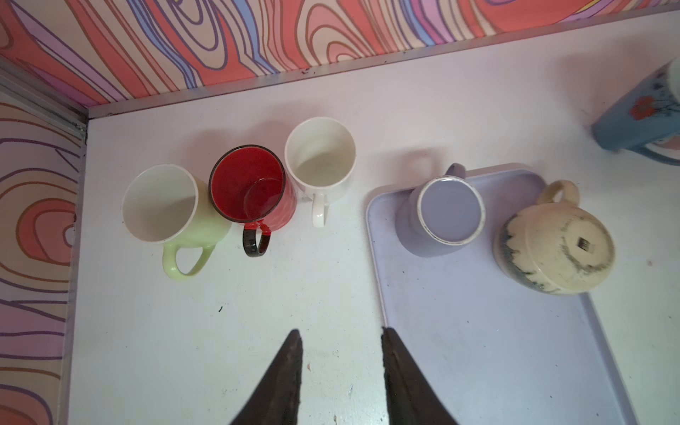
- The black handle at (249, 241), left or right of the fingertips, and how much (centimeters)?
- 10.0 cm left
- Compute the distance along the gripper's forward axis from the finger tips to the black handle at (249, 241). Use centimeters.
- 16.1 cm
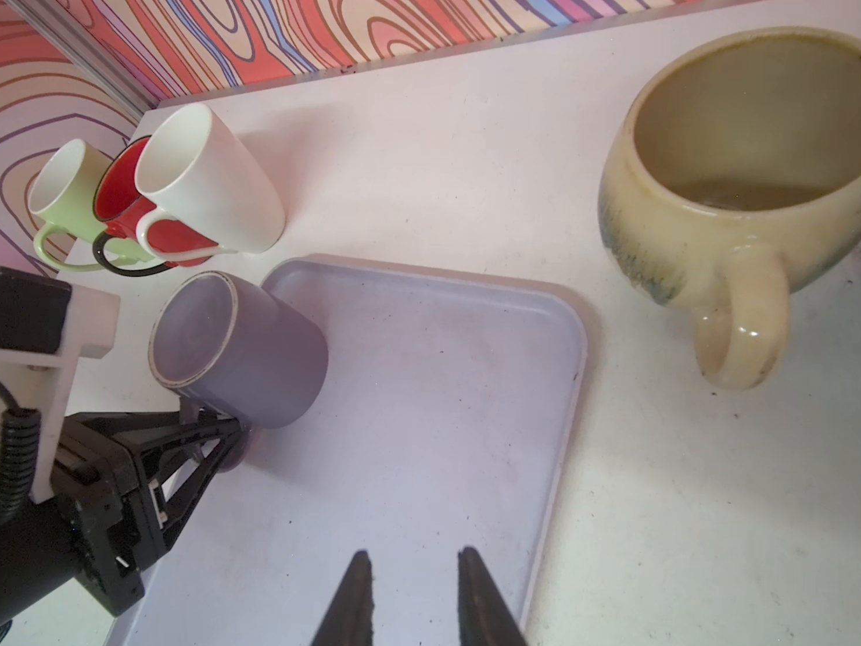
- The purple mug at (259, 356), left or right of the fingertips, and how much (centimeters)?
- 9.0 cm left
- Compute the distance along the gripper's forward axis from the finger tips to the white mug at (210, 181). Use centimeters.
- 25.8 cm
